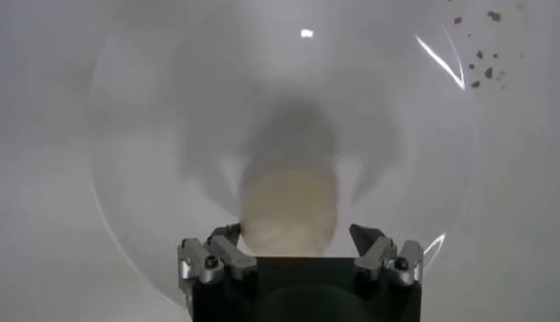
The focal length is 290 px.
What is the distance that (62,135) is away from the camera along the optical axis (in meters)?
0.227

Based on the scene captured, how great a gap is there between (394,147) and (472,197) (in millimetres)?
102

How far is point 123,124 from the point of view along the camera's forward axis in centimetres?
21.8

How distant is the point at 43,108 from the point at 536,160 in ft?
1.506

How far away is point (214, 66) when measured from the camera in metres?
0.237

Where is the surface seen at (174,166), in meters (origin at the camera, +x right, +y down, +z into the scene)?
(-0.088, 0.002, 0.234)

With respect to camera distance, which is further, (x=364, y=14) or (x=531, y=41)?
(x=531, y=41)

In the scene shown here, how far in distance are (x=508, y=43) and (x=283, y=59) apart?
0.763 ft

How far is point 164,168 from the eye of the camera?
232 millimetres

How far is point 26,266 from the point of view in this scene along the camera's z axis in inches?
8.90

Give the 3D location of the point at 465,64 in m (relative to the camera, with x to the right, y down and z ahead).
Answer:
(0.179, -0.098, 0.283)

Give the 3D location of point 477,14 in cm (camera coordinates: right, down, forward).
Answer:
(19.1, -14.7, 28.2)

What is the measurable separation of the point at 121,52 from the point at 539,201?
41.6 centimetres

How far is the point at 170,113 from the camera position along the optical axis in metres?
0.230

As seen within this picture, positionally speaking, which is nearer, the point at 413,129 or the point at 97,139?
the point at 97,139

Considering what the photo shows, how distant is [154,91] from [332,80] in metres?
0.148

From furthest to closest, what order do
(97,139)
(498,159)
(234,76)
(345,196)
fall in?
(498,159)
(345,196)
(234,76)
(97,139)

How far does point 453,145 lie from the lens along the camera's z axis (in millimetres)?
269

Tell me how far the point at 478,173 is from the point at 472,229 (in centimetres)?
5.7

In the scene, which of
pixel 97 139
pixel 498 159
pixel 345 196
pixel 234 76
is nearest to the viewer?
pixel 97 139

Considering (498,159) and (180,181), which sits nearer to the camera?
(180,181)

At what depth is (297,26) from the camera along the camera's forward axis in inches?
9.65

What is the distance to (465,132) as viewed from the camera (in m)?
0.268
